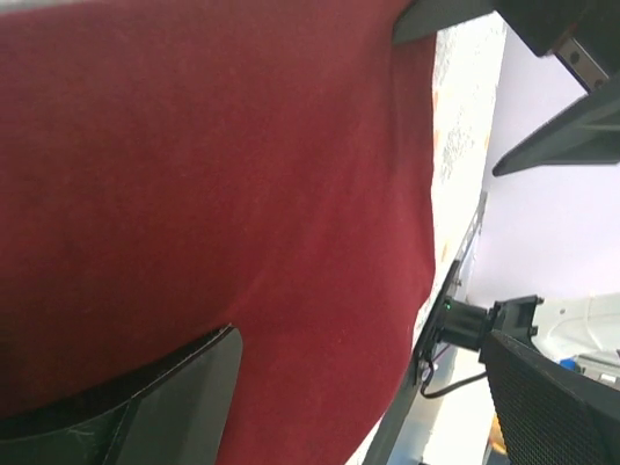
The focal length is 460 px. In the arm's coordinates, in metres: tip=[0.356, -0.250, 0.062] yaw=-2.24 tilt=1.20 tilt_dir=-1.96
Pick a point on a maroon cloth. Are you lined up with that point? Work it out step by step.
Maroon cloth: pixel (217, 162)
Going straight down, the gripper lands at: (254, 308)
Offset right in the picture ≈ -0.006 m
Offset up in the picture ≈ 0.055 m
Picture right, in the arm's axes = (cos(yaw), sin(yaw)) = (cos(-2.24), sin(-2.24)) = (-0.620, -0.784)
Picture up, in the arm's axes = (-sin(yaw), cos(yaw)) = (0.784, -0.620)
Move = offset right · picture right + offset up · picture up = -0.006 · (-0.620, -0.784) + 0.055 · (0.784, -0.620) = (0.047, -0.029) m
Target = tip + move = (0.356, -0.250) + (0.047, -0.029) = (0.403, -0.279) m
Length of the move = √(0.047² + (-0.029)²) = 0.055 m
Lined up (within 0.02 m)? 0.055 ≥ 0.02, so no
